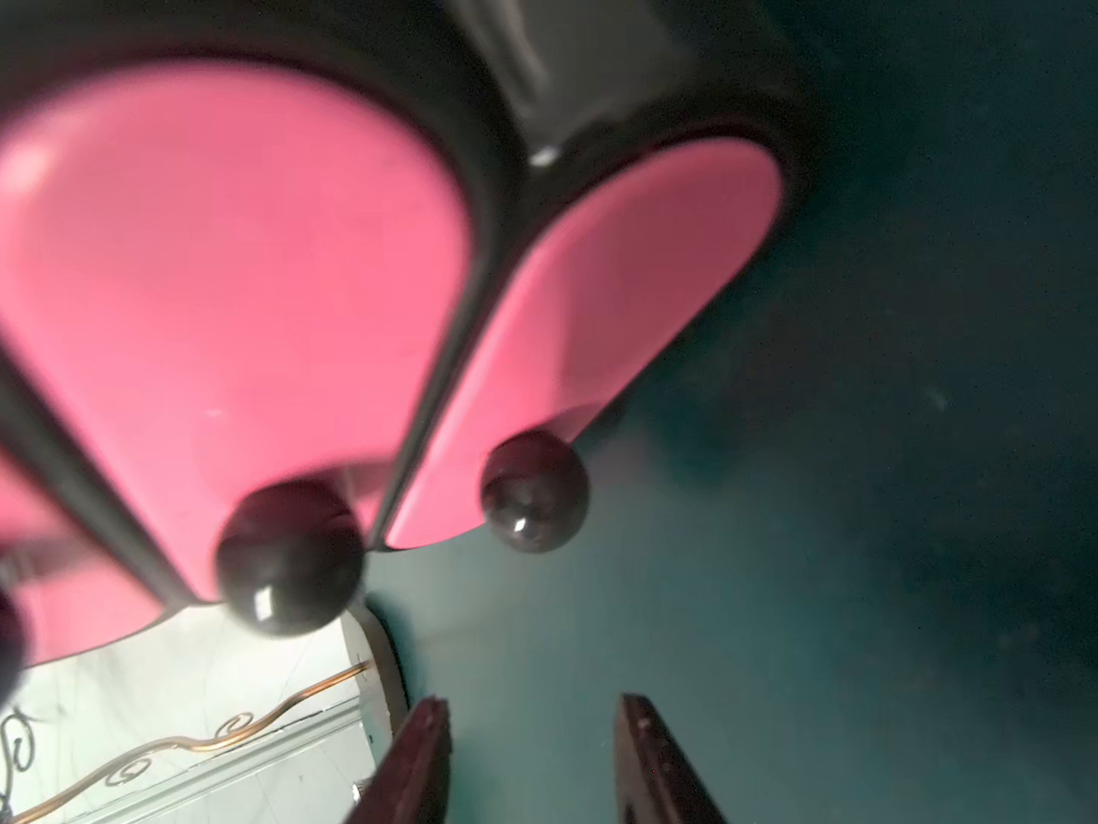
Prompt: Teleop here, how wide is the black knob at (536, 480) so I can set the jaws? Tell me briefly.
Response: 2.7 cm wide.

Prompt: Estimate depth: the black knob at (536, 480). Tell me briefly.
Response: 12.2 cm or so.

